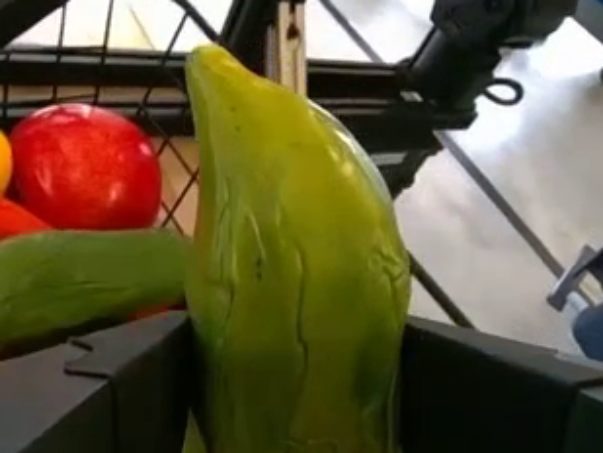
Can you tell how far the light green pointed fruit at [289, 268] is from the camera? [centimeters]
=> ~9.2 centimeters.
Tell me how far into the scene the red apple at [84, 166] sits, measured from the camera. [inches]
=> ~10.8 inches.
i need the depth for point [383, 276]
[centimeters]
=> ~9.6 centimeters.
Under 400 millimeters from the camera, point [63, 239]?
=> Yes.
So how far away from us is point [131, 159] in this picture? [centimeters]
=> ~28.9 centimeters.
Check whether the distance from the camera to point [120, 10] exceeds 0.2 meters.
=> Yes.
